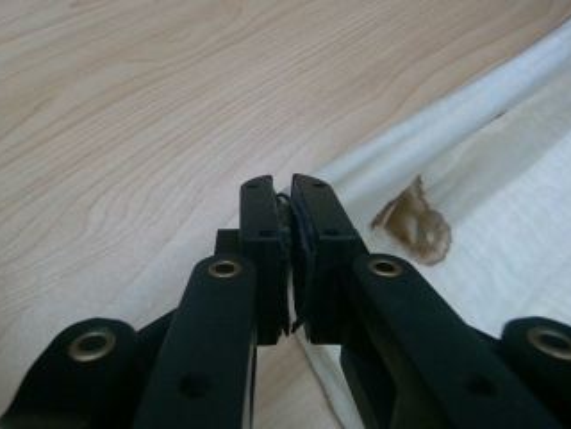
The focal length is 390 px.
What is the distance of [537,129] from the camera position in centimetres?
20.6

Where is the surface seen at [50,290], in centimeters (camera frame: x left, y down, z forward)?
(9.3, 3.0, 14.6)

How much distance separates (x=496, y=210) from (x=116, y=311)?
0.169 metres

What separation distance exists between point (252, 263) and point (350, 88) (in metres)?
0.159

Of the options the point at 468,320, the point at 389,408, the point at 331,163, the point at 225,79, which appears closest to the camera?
the point at 389,408

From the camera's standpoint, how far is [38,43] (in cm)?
20.8

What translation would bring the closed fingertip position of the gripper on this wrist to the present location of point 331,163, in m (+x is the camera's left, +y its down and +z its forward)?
(-0.020, -0.026, 0.073)

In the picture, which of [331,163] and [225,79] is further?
[225,79]

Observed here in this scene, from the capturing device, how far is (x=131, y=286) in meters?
0.150

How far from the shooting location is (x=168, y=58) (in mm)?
210

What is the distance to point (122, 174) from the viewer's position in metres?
0.173

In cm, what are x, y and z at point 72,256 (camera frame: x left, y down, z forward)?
(8.8, 1.7, 15.4)

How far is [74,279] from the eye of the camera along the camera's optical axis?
0.490 feet

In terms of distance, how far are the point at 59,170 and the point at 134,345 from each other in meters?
0.145

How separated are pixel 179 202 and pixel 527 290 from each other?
0.491ft

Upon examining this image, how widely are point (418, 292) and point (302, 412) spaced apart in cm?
8.8

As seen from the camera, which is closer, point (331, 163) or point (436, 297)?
point (436, 297)

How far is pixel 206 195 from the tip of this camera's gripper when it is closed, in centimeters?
7.2

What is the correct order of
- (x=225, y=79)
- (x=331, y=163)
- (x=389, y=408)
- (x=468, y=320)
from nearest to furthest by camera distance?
(x=389, y=408)
(x=468, y=320)
(x=331, y=163)
(x=225, y=79)

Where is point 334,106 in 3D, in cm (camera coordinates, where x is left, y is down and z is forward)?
(-2.5, -5.6, 20.3)

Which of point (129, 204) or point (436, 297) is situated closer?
point (436, 297)

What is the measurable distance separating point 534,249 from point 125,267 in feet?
0.568

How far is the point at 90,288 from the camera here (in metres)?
0.148

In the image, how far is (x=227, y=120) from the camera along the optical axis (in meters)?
0.193

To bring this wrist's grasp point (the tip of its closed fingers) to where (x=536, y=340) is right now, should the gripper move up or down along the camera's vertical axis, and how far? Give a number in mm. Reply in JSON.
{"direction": "down", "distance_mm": 18}

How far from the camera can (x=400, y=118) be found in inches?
7.94

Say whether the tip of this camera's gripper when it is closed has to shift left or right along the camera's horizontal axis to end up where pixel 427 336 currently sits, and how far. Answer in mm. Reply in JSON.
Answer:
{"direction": "right", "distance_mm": 20}
